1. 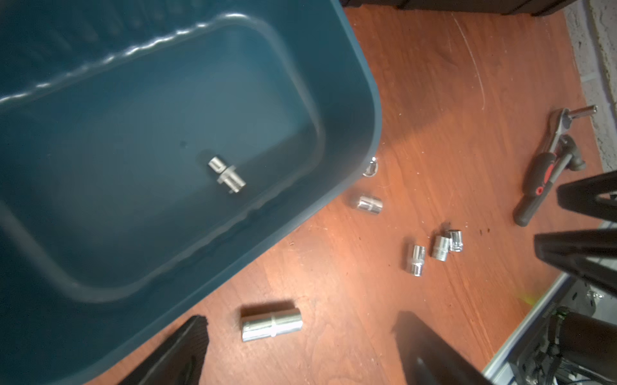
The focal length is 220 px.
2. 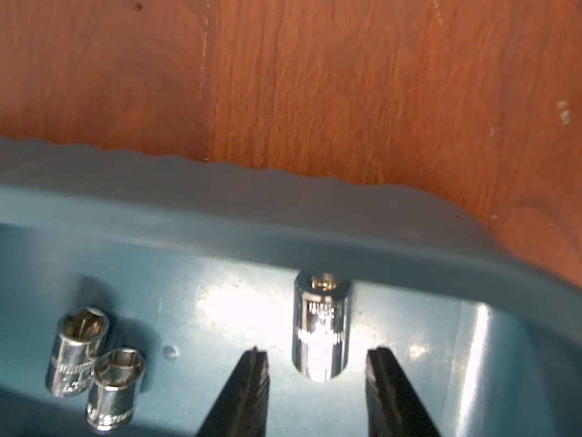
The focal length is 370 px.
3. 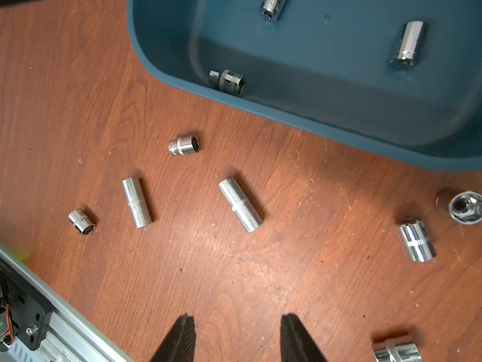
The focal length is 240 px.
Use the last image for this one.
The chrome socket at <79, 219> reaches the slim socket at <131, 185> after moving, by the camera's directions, 0.076 meters to the right, 0.035 meters up and 0.035 meters back.
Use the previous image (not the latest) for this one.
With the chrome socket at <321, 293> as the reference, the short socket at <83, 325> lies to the left in the picture.
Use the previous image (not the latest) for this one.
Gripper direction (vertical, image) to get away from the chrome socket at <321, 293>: down.
